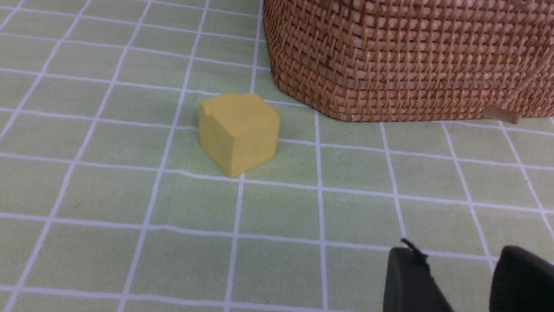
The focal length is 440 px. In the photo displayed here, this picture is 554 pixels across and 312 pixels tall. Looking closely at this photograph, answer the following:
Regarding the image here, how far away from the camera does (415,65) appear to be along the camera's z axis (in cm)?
29.5

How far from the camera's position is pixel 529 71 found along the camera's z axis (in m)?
0.31

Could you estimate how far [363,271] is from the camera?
240 millimetres

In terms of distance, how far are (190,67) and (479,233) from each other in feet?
0.79

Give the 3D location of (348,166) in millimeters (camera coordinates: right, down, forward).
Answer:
(48, 7, 297)

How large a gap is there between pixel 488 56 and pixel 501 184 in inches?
3.46

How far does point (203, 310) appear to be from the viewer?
0.693 feet

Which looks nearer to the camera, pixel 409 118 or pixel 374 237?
pixel 374 237

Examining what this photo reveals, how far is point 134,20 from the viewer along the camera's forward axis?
388 millimetres

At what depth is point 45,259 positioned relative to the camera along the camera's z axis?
0.22 m

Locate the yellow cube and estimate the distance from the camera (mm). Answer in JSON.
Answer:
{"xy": [238, 131], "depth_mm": 247}

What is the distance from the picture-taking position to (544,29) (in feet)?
0.94

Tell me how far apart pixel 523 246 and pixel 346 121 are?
14.1 cm

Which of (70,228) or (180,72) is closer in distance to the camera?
(70,228)

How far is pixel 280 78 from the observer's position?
13.27 inches

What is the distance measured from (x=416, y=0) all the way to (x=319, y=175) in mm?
120

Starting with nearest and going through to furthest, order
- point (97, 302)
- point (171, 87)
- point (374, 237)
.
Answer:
point (97, 302)
point (374, 237)
point (171, 87)

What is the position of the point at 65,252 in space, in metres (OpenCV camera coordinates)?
(-0.105, 0.048, 0.223)
